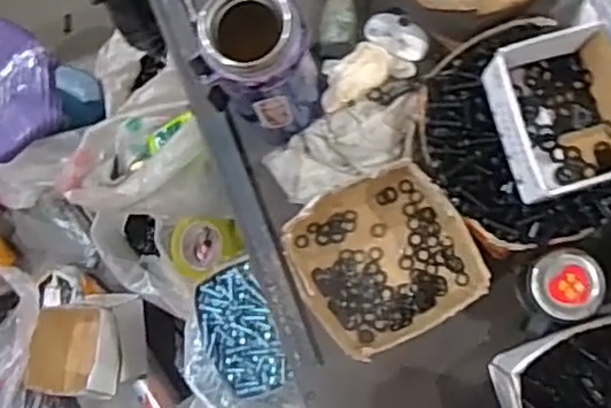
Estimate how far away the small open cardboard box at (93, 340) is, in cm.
121.1
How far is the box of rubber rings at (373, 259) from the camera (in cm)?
64.3
